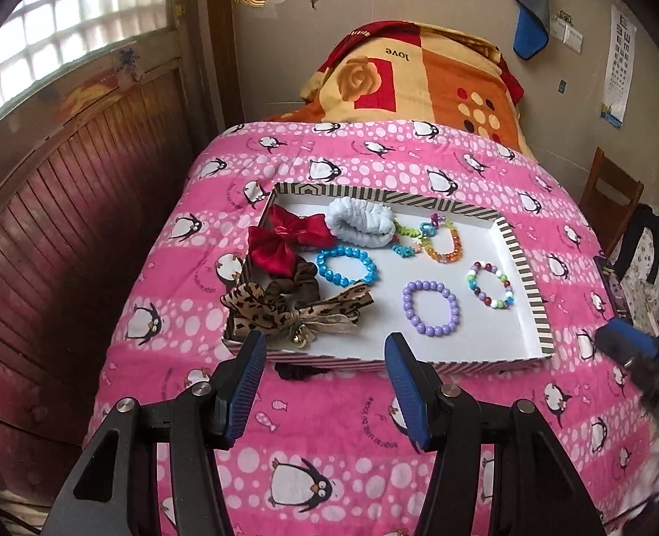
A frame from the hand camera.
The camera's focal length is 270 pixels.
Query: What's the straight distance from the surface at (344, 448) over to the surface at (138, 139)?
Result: roughly 22.4in
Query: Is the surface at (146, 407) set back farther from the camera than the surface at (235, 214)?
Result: No
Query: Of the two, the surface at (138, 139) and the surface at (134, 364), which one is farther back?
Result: The surface at (138, 139), it's more distant.
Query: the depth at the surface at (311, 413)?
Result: Looks like 8.2in.
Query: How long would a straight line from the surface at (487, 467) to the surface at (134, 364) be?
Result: 14.6in
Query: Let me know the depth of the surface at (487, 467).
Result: 6.7in, roughly.
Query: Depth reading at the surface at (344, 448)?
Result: 7.5in or so.
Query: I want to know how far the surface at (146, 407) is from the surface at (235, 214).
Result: I'd say 12.3in.
